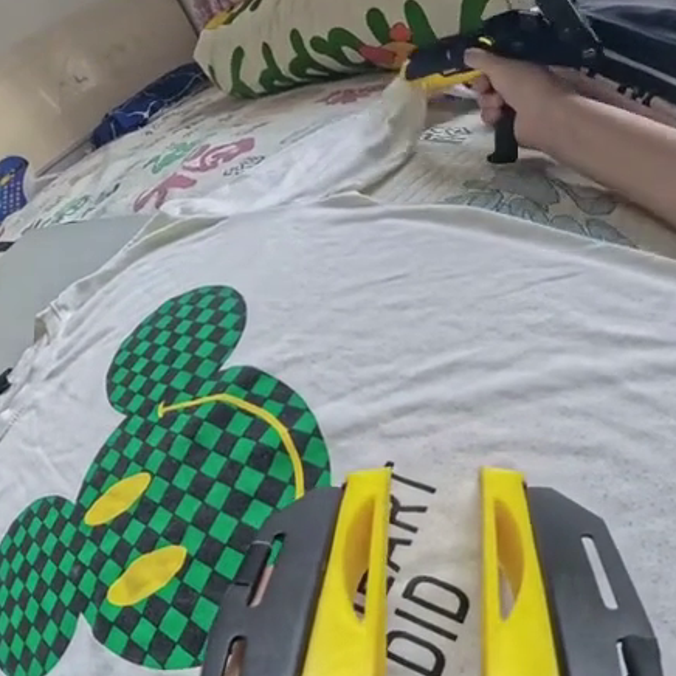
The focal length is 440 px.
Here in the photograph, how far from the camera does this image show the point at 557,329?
10.65 inches

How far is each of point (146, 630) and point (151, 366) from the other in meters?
0.226

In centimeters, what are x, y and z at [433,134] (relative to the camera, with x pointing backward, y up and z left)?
(-61.8, 30.7, -12.4)

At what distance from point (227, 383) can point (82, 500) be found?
0.152 metres

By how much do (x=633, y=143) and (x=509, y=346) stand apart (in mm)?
264

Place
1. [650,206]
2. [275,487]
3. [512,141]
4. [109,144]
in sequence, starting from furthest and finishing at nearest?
1. [109,144]
2. [512,141]
3. [650,206]
4. [275,487]

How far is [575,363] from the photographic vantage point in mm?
247

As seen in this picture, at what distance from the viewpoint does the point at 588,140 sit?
384 millimetres

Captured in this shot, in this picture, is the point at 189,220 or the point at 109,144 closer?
the point at 189,220

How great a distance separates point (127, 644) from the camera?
212mm

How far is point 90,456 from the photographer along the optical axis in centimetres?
33.9

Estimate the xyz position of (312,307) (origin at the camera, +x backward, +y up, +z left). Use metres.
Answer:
(-0.355, 0.024, 0.021)

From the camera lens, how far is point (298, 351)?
0.324 meters

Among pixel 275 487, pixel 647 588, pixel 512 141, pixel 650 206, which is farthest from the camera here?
pixel 512 141

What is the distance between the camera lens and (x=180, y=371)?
14.27 inches

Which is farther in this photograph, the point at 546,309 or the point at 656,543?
the point at 546,309

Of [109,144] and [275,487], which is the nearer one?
[275,487]

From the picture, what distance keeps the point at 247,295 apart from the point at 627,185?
377 mm

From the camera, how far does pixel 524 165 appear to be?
48.7cm

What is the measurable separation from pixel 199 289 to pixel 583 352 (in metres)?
0.351

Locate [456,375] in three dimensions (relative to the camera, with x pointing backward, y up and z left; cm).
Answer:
(-26.7, -2.2, -7.4)

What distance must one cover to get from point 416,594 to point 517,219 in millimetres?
334

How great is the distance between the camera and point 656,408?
20.6 cm
